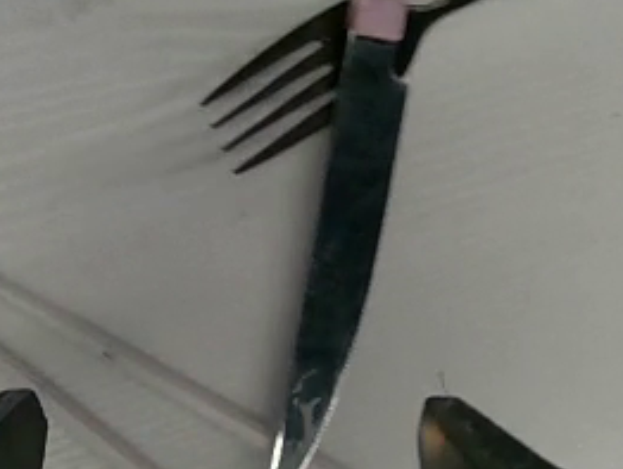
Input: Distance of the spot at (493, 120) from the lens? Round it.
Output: It's roughly 24 centimeters from the lens.
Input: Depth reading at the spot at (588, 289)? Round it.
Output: 26 centimeters or so.
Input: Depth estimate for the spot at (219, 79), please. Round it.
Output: The camera is 22 centimeters from the spot at (219, 79).
